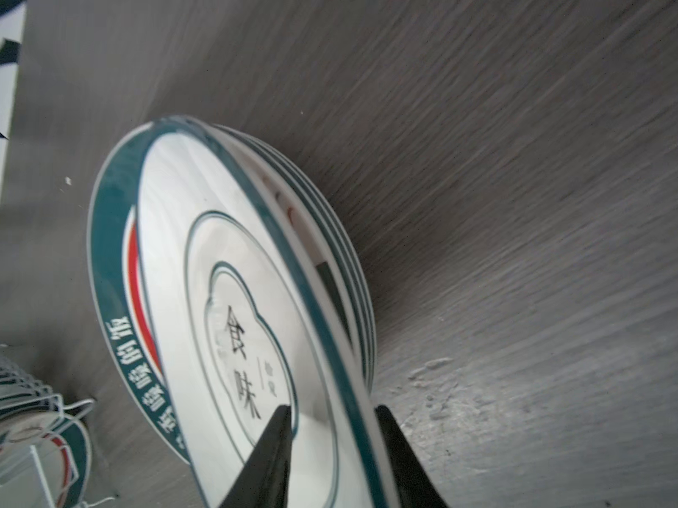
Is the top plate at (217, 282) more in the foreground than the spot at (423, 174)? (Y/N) N.
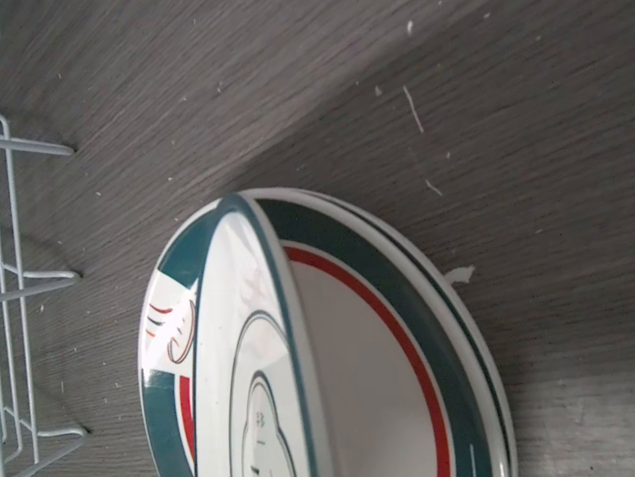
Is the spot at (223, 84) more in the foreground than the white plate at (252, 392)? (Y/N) N.
